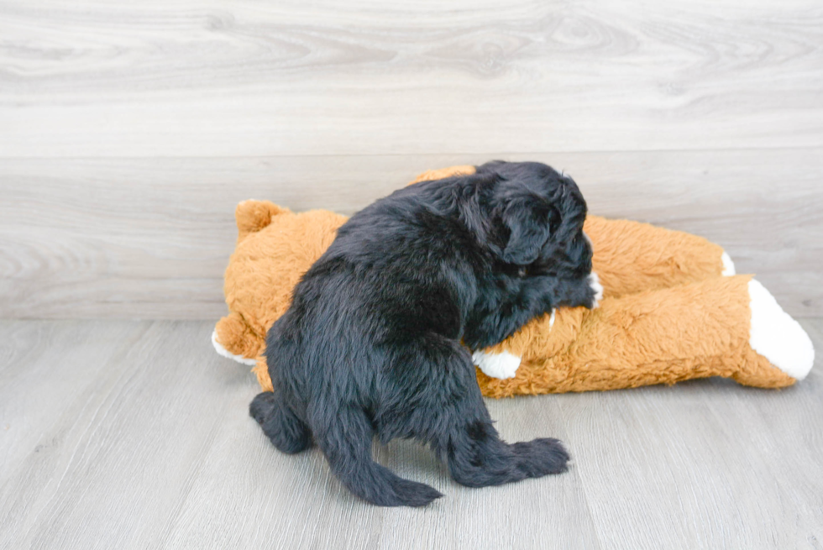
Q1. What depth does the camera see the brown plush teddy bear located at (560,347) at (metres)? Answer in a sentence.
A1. In this image, the depth of the brown plush teddy bear located at (560,347) is roughly 0.828 m.

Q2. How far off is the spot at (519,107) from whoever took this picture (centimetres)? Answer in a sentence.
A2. Along the camera's viewing axis, the spot at (519,107) is 92.3 cm out.

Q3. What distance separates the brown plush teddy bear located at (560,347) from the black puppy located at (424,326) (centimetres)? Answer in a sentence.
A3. The Euclidean distance from the brown plush teddy bear located at (560,347) to the black puppy located at (424,326) measures 17.9 cm.

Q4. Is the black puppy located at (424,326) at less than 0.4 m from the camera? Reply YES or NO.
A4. NO

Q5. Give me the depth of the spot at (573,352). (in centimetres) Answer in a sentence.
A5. The distance from the camera to the spot at (573,352) is 84.5 cm.

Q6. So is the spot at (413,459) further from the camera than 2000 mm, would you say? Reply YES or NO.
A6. NO

